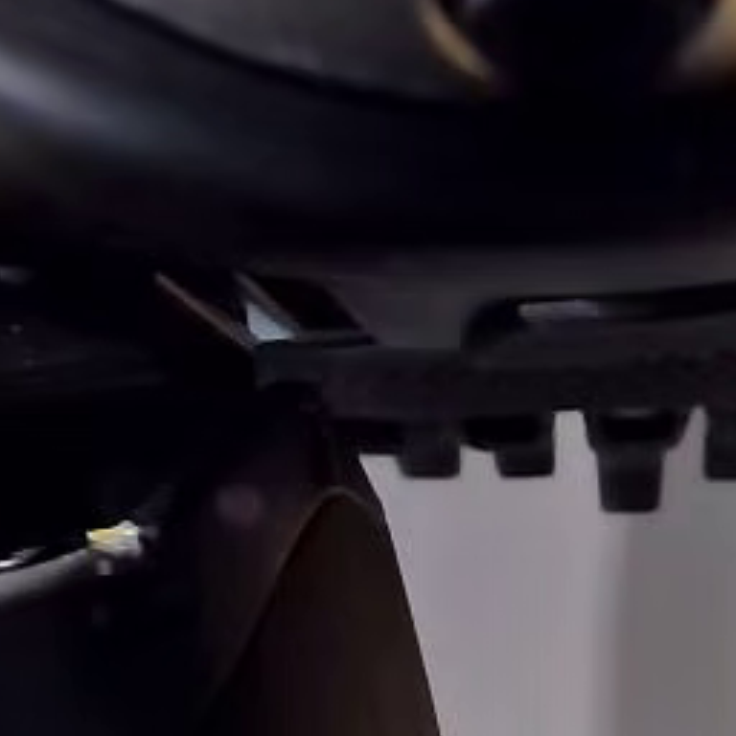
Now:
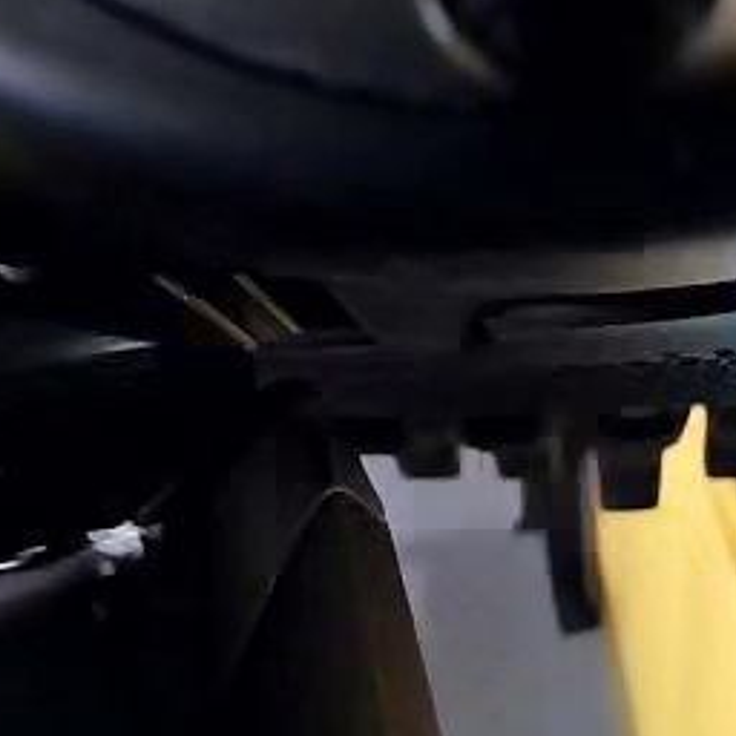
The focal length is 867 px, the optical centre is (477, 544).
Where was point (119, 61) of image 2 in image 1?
on the gripper
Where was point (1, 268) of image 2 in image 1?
on the gripper
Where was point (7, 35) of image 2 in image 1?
on the gripper
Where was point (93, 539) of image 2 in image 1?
on the gripper
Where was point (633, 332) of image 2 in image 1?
on the gripper
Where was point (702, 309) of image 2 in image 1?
on the gripper
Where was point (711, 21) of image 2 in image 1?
on the gripper
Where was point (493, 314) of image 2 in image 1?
on the gripper
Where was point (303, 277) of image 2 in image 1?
on the gripper
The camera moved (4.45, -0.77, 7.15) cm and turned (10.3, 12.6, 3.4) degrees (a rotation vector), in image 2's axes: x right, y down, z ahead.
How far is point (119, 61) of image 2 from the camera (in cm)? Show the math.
Match in image 1: it moves with the camera, so can't triangulate
Depth: about 4.7 cm
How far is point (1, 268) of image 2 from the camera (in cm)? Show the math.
Match in image 1: it moves with the camera, so can't triangulate
Depth: about 5.9 cm
